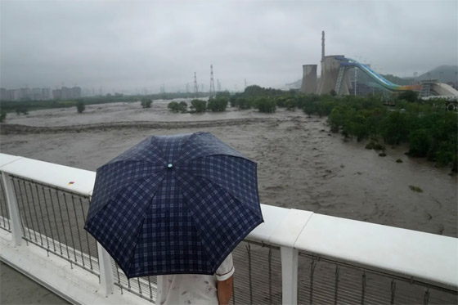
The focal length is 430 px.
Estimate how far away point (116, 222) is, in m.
2.646
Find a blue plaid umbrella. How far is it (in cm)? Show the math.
Pixel: (173, 204)
Edge pixels: (85, 227), (257, 183)
Size in pixels = sqrt((257 - 85)**2 + (227 - 183)**2) = 178 px
Physical size ~ 108.0 cm
Depth = focal length * physical size / size in pixels = 430 * 108.0 / 178 = 260.9 cm
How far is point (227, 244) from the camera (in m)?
2.475
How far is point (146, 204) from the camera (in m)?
2.578
